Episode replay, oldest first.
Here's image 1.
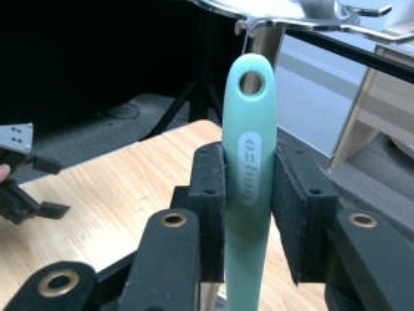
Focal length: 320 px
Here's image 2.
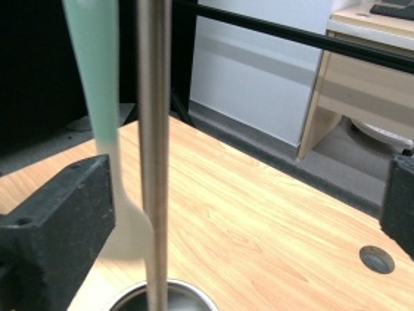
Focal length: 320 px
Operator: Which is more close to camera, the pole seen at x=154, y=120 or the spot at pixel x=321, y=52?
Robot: pole seen at x=154, y=120
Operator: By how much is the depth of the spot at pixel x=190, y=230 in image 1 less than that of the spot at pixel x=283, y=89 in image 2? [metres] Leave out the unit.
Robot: 1.491
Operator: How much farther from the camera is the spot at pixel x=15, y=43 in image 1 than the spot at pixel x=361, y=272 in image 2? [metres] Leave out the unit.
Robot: 0.896
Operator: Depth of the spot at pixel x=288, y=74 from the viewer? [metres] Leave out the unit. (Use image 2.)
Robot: 1.504
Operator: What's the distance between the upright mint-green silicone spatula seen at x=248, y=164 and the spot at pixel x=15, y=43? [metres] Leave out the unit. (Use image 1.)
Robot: 1.542
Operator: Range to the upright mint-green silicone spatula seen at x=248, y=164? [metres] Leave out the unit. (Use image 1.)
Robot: 0.099
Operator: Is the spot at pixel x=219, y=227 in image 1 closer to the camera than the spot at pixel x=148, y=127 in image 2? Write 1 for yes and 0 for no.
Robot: 1
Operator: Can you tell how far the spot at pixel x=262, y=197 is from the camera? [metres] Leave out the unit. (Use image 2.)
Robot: 0.553
